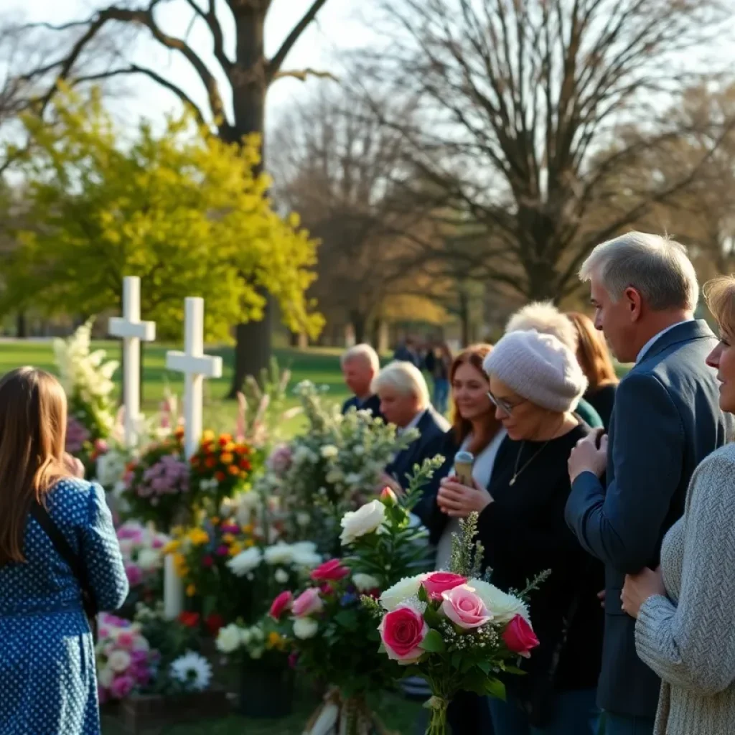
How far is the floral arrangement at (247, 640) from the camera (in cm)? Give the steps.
Endpoints: (215, 648), (285, 640)
Actual size ≈ 34.1 cm
Apparent size = sqrt((285 - 215)^2 + (648 - 640)^2) = 70 px
Focal length ≈ 1150 px
Depth = focal length * actual size / apparent size = 1150 * 34.1 / 70 = 560.2 cm
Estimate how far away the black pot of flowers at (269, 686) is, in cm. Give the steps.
Endpoints: (268, 655), (268, 718)
Actual size ≈ 31.3 cm
Apparent size = 718 - 655 = 63 px
Depth = focal length * actual size / apparent size = 1150 * 31.3 / 63 = 571.3 cm
